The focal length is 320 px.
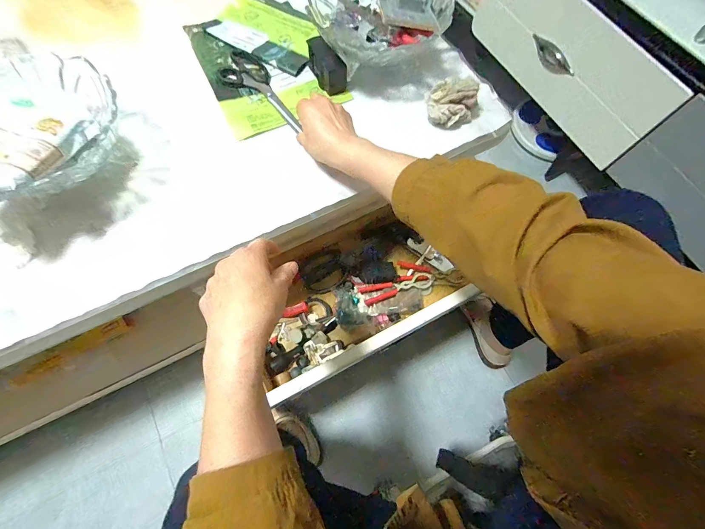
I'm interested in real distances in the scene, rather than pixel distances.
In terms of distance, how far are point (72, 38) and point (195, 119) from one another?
1.205 ft

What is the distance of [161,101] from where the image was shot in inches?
20.99

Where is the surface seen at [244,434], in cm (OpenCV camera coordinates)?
(-7.8, 12.3, 22.9)

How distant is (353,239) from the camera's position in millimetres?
712

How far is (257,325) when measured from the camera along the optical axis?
10.03 inches

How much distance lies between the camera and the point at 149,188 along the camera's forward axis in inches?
18.21

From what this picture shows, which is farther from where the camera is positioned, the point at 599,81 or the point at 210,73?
the point at 599,81

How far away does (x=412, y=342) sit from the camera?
2.661 feet

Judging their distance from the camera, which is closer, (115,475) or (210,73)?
(210,73)

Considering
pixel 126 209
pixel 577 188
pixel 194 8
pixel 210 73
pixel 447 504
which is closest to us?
pixel 447 504

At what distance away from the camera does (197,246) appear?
0.466m

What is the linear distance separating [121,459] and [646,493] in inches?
38.69

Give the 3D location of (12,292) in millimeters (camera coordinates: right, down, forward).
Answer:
(-431, 35, 402)

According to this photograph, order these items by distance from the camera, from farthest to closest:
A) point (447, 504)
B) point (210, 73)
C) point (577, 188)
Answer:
point (577, 188), point (210, 73), point (447, 504)

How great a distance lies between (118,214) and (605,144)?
3.478 feet

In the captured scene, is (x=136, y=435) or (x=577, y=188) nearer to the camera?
(x=136, y=435)

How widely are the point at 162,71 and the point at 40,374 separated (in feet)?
2.030

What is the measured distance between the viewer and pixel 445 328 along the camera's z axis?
0.823 m

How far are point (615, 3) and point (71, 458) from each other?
154.8 centimetres

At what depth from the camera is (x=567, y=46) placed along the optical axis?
2.554 ft

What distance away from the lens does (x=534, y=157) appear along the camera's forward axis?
105.0 cm

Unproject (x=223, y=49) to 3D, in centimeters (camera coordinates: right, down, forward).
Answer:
(-23.0, -38.3, 56.3)

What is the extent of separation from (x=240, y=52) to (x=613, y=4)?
78.5cm
